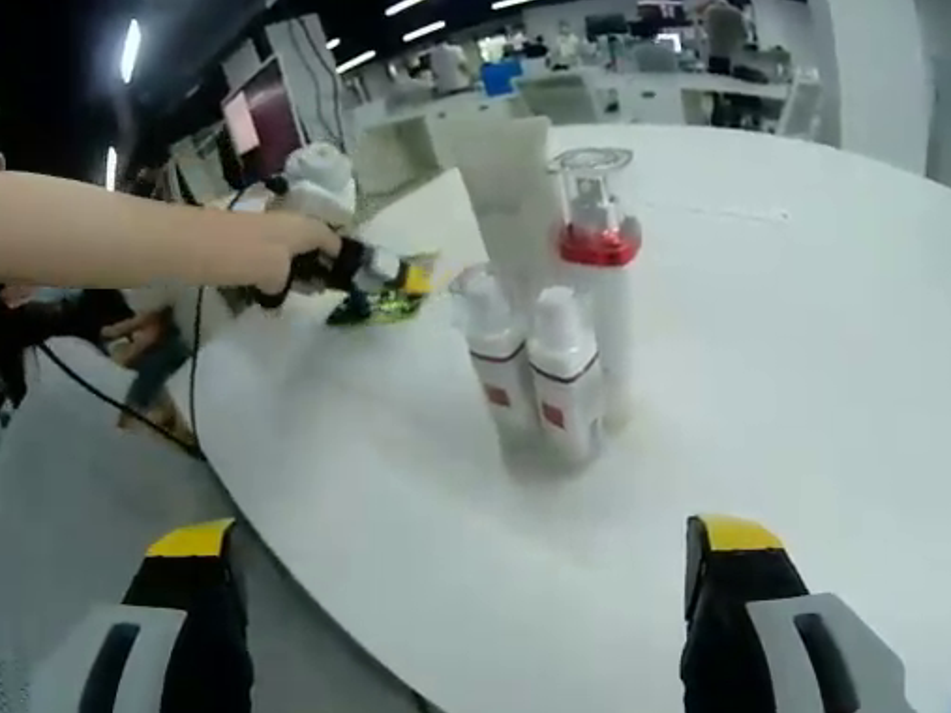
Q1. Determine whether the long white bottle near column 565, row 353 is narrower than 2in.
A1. Yes

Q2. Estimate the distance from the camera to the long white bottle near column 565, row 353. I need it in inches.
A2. Somewhere near 6.9in.

